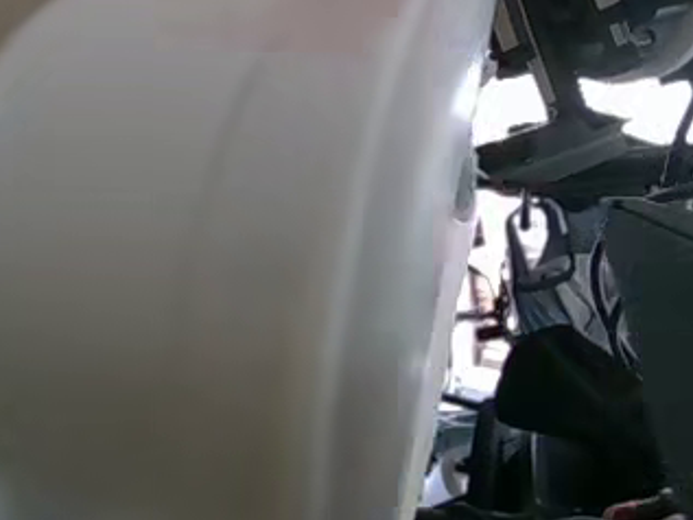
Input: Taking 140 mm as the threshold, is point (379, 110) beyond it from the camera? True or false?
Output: false
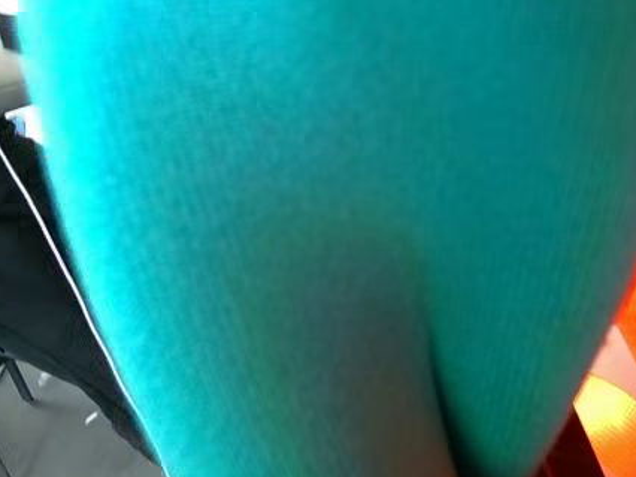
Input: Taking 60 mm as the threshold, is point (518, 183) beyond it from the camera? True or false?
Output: false
